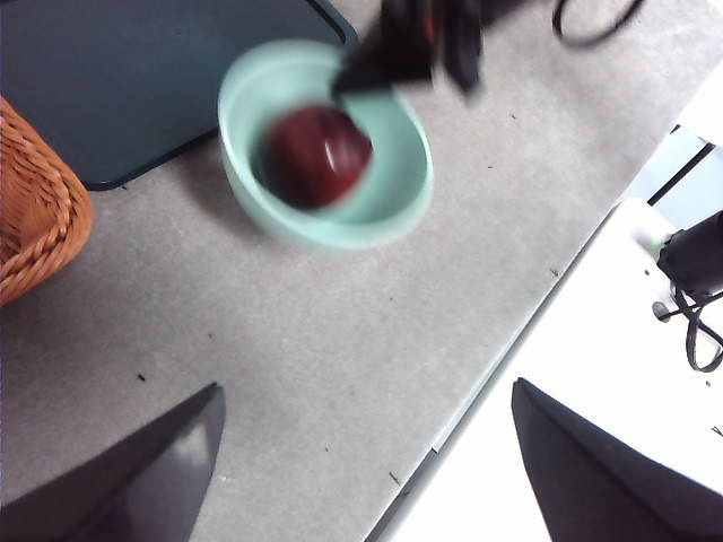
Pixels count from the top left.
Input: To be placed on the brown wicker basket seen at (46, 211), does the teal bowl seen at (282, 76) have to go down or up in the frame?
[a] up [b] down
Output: b
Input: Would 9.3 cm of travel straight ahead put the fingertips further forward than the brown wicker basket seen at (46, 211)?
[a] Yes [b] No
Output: b
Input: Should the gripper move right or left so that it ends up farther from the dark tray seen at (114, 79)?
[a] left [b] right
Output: b
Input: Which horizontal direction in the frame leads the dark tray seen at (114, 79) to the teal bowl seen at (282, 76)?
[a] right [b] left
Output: a
